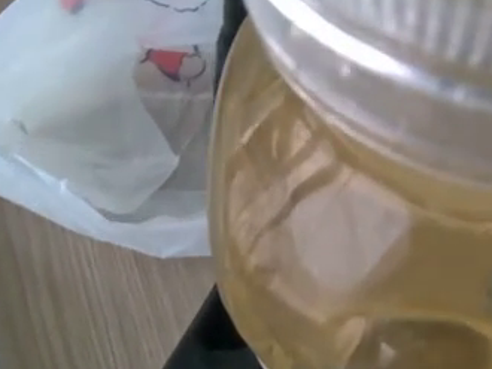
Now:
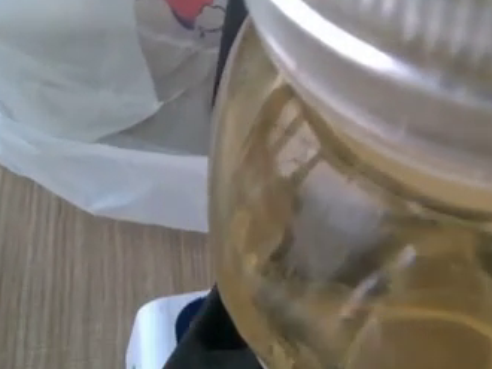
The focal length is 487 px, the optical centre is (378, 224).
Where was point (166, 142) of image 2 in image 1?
[191, 187]
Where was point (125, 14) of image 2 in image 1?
[128, 84]
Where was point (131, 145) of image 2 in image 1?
[170, 198]
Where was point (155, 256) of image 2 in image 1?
[210, 275]
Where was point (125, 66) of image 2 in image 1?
[141, 131]
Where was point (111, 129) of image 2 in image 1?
[150, 189]
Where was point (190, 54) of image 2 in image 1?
[185, 104]
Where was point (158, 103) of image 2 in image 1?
[176, 157]
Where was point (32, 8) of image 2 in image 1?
[61, 105]
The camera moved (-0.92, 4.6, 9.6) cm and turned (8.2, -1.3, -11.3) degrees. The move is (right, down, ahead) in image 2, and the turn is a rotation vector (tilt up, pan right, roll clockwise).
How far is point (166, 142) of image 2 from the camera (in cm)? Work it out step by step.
In image 1: (191, 187)
Lens distortion: small
With the camera's turn undone = (191, 187) rotated by (-8.2, 1.3, 11.3) degrees = (208, 222)
Parallax in y = 222 − 142 = 80 px
Pixels from centre = 222 − 224 = -2 px
Depth = (focal length × move down − pixels from centre × move ahead) / parallax = (487 × 4.6 − (-2) × 9.6) / 80 = (2240.2 − (-19.2)) / 80 = 2259.4 / 80 = 28.2 cm
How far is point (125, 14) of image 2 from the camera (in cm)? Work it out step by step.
In image 1: (128, 84)
Lens distortion: small
With the camera's turn undone = (128, 84) rotated by (-8.2, 1.3, 11.3) degrees = (174, 115)
Parallax in y = 115 − 14 = 101 px
Pixels from centre = 115 − 224 = -109 px
Depth = (focal length × move down − pixels from centre × move ahead) / parallax = (487 × 4.6 − (-109) × 9.6) / 101 = (2240.2 − (-1046.4)) / 101 = 3286.6 / 101 = 32.5 cm
